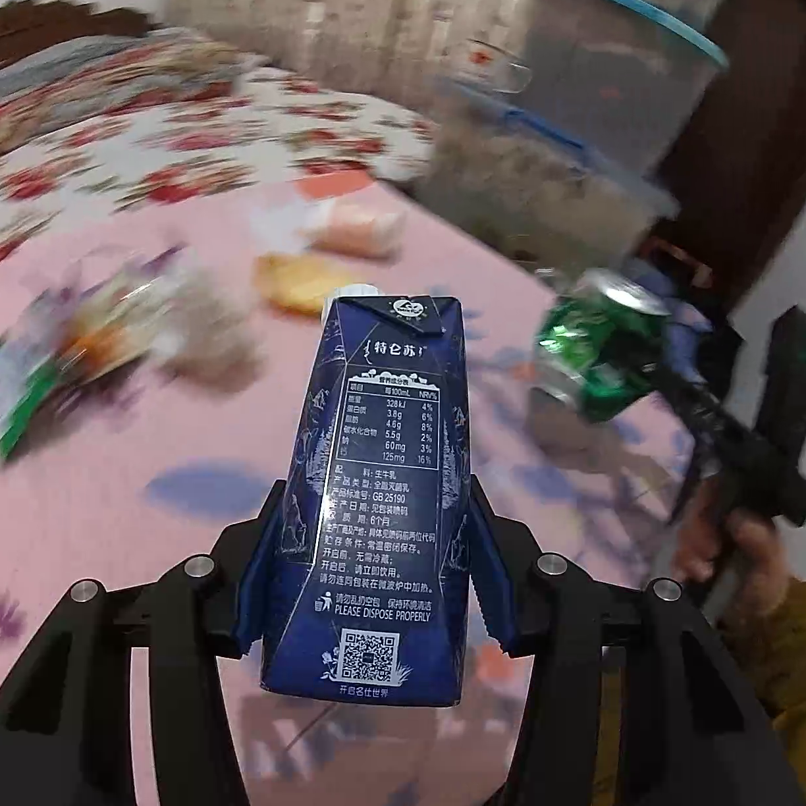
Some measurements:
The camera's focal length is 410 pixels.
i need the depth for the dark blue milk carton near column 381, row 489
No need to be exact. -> 10 cm.
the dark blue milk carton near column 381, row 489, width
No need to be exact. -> 5 cm.
